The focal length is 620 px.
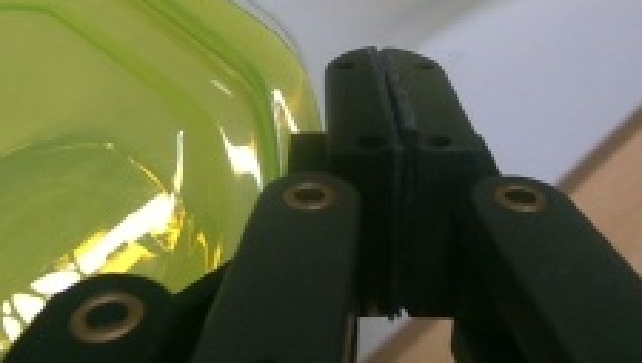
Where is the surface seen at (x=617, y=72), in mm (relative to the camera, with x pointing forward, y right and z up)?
(185, 91, 33)

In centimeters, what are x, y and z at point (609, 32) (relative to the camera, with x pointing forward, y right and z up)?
(19.1, 9.2, 4.7)

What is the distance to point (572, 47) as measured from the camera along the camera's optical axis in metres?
0.19

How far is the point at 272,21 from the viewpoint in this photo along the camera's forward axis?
176 millimetres

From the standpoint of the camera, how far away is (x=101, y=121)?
0.511 feet

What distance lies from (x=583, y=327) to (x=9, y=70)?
0.15 m

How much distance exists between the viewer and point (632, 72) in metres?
0.19

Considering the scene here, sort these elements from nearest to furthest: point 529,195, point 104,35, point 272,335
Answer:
1. point 272,335
2. point 529,195
3. point 104,35

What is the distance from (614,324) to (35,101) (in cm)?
14.3

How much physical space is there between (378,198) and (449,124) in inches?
0.66

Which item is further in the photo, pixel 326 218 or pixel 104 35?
pixel 104 35

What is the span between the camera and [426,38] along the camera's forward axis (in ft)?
0.59

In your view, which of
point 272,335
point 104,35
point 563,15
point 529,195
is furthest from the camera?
point 563,15

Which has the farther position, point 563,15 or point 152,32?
point 563,15

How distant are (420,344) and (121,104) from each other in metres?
0.10

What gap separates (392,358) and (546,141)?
7.5 centimetres

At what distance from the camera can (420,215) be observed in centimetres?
8.6

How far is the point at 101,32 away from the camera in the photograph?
0.17 meters

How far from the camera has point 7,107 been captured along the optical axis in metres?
0.15

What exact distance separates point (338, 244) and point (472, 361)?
26mm

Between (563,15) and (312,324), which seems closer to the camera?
(312,324)

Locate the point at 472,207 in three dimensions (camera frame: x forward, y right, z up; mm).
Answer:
(77, 19, -3)

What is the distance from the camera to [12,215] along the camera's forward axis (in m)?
0.14
